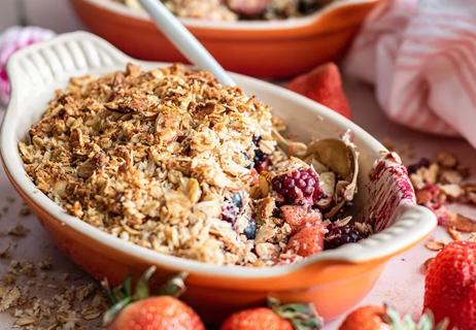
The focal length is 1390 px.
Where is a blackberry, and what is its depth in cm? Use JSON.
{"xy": [298, 186], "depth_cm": 60.7}
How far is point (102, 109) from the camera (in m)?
0.636
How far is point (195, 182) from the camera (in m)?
0.578
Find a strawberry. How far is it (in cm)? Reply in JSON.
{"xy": [323, 88], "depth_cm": 71.4}
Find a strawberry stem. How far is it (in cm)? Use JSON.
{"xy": [139, 292], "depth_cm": 54.0}
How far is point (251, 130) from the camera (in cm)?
62.2
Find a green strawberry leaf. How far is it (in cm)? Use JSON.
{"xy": [143, 285], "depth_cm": 53.8}
